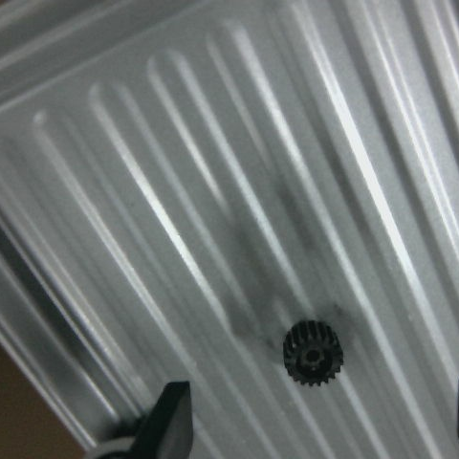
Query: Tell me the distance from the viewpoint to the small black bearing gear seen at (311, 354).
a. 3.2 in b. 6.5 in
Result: b.
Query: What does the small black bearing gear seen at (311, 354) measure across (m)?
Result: 0.022 m
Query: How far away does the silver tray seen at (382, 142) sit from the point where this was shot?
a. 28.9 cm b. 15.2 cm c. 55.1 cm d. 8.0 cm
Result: b.
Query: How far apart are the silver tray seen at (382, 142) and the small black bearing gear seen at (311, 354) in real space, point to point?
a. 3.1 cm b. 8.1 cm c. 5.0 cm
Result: b.
